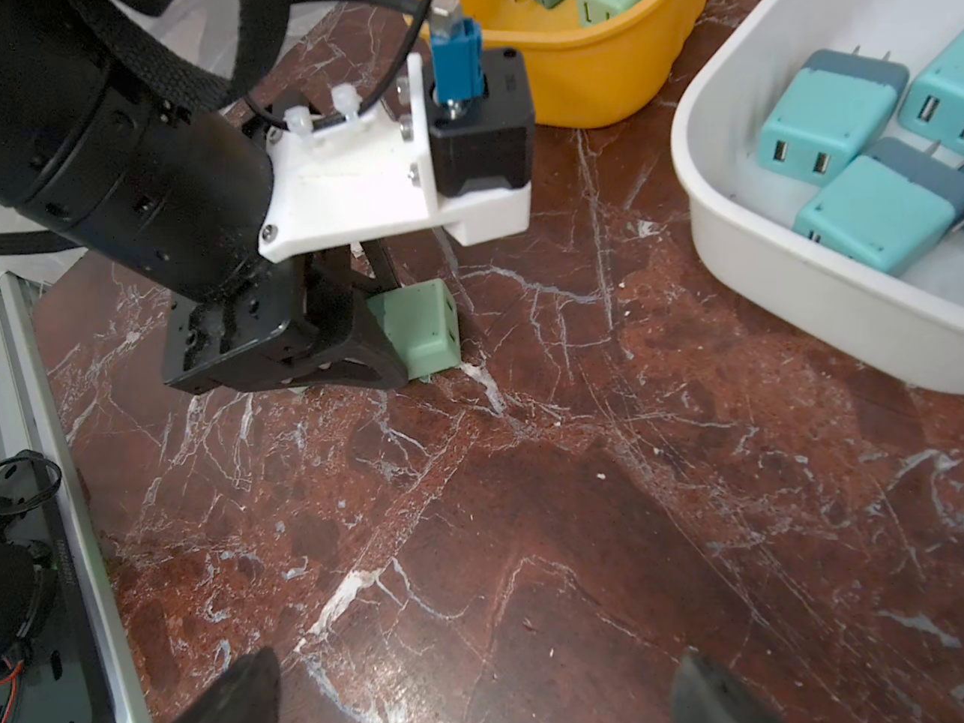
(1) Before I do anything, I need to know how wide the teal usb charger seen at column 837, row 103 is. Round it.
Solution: It measures about 4cm.
